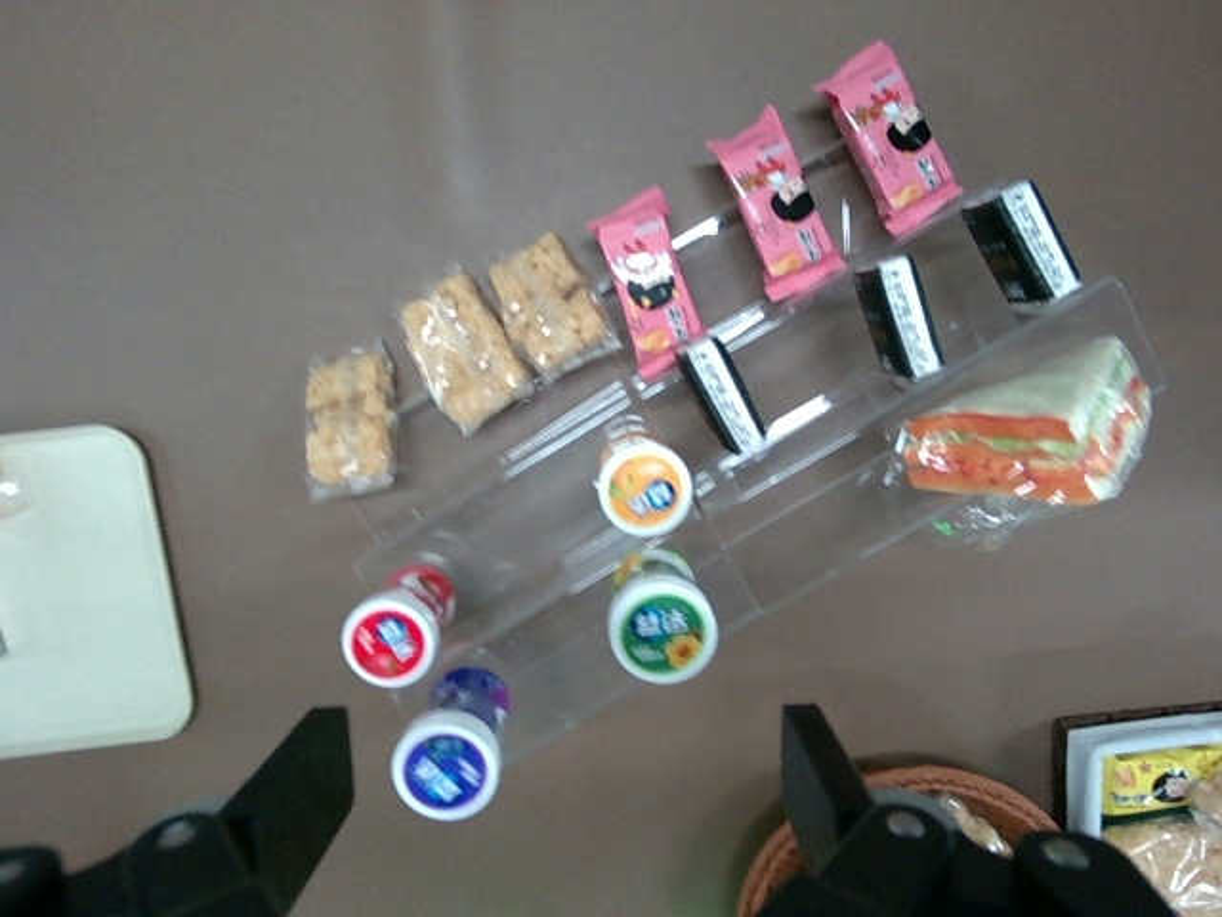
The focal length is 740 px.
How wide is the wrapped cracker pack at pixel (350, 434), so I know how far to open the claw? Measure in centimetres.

6.4

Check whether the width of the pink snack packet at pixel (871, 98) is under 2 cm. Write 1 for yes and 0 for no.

0

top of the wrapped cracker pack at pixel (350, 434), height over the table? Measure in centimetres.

5.8

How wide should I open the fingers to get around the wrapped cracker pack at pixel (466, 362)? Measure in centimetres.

7.3

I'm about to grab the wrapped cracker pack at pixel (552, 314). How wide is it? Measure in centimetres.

7.3

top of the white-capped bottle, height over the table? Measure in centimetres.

23.6

